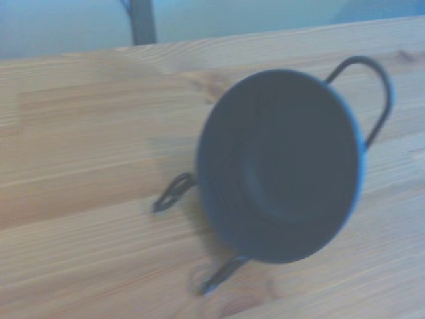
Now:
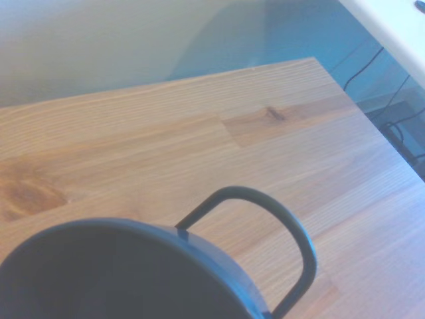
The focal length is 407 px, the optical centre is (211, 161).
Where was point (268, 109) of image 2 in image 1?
[400, 52]
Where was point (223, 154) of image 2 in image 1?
[355, 81]
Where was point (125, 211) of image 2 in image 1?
hidden
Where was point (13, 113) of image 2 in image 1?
[212, 42]
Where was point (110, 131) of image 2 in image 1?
[272, 58]
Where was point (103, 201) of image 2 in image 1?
hidden
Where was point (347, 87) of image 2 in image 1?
out of view
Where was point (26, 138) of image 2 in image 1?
[219, 58]
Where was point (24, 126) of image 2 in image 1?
[218, 50]
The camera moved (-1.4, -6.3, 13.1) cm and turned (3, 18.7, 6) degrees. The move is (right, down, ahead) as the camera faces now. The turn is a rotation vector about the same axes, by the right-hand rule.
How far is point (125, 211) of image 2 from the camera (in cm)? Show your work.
Same point in image 1: hidden, so can't triangulate
Estimated depth ≈ 27.2 cm
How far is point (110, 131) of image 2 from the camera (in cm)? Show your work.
Same point in image 1: (272, 58)
Lens distortion: small
Without the rotation = (272, 58) rotated by (-3, -18.7, -6) degrees = (128, 81)
Shift in y = 81 − 131 = -50 px
Pixels from centre = 81 − 161 = -80 px
Depth = (focal length × move down − pixels from centre × move ahead) / shift = (407 × (-6.3) − (-80) × 13.1) / (-50) = (-2564.1 − (-1048)) / (-50) = -1516.1 / (-50) = 30.3 cm
